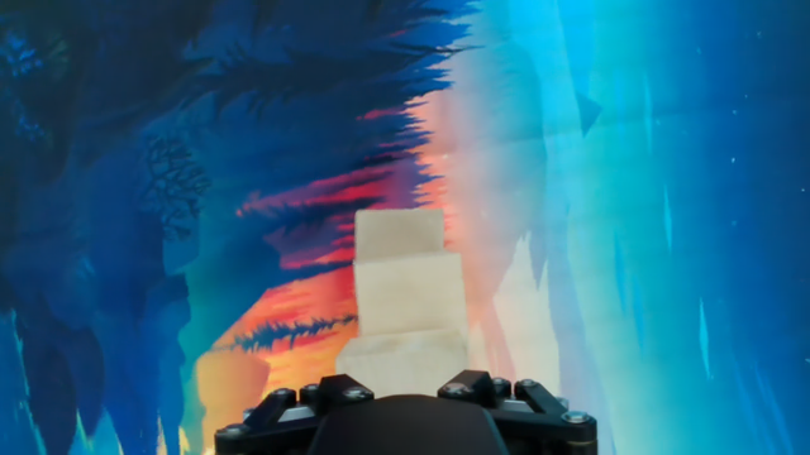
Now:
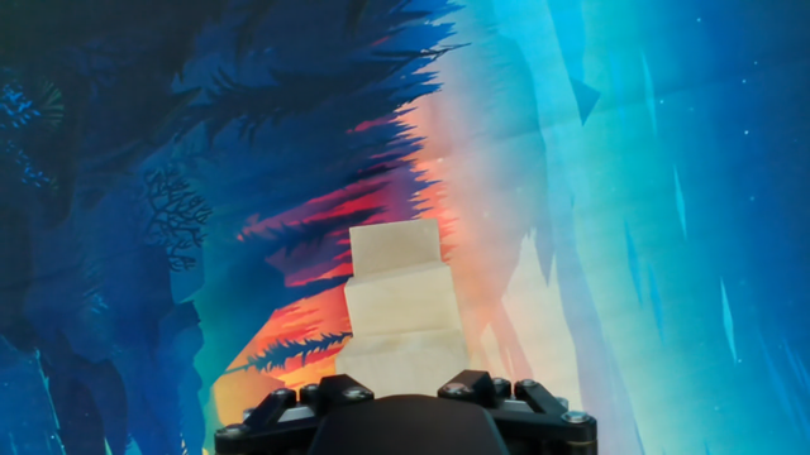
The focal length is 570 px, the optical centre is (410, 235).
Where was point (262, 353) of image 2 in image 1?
[250, 333]
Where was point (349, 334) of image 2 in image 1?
[340, 321]
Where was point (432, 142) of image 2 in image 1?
[438, 137]
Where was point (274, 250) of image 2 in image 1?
[272, 229]
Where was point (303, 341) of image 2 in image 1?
[292, 325]
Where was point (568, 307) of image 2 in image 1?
[556, 311]
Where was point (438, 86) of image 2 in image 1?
[449, 84]
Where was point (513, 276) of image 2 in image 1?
[505, 276]
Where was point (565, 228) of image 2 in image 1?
[558, 234]
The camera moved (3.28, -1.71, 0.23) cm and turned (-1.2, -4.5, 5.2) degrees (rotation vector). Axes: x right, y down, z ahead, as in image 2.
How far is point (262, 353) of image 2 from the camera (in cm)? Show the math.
Same point in image 1: (250, 333)
Lens distortion: small
Without the rotation = (250, 333) rotated by (1.2, 4.5, -5.2) degrees = (306, 331)
Parallax in x = 306 − 262 = 44 px
Pixels from centre = 306 − 410 = -104 px
Depth = (focal length × move right − pixels from centre × move ahead) ÷ parallax = (570 × 3.28 − (-104) × 0.23) ÷ 44 = (1869.6 − (-23.92)) ÷ 44 = 1893.52 ÷ 44 = 43.0 cm
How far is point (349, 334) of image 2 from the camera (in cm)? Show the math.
Same point in image 1: (340, 321)
Lens distortion: small
Without the rotation = (340, 321) rotated by (1.2, 4.5, -5.2) degrees = (393, 312)
Parallax in x = 393 − 349 = 44 px
Pixels from centre = 393 − 410 = -17 px
Depth = (focal length × move right − pixels from centre × move ahead) ÷ parallax = (570 × 3.28 − (-17) × 0.23) ÷ 44 = (1869.6 − (-3.91)) ÷ 44 = 1873.51 ÷ 44 = 42.6 cm
